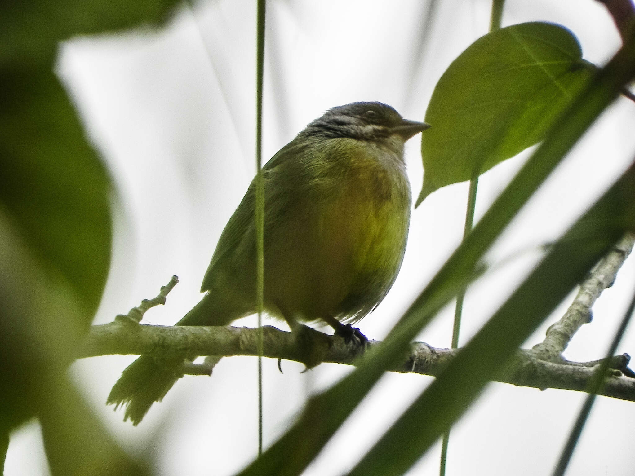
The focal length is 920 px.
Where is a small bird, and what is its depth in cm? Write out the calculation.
Position in the image: (305, 236)
Endpoints: (124, 419), (419, 122)
Apparent span = sqrt((419 - 124)**2 + (419 - 122)**2) = 419 px
Real span ~ 14.5 cm
Distance = focal length * real span / apparent span = 920 * 14.5 / 419 = 31.8 cm
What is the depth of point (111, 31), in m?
0.172
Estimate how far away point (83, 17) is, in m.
0.168
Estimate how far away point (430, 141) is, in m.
0.207
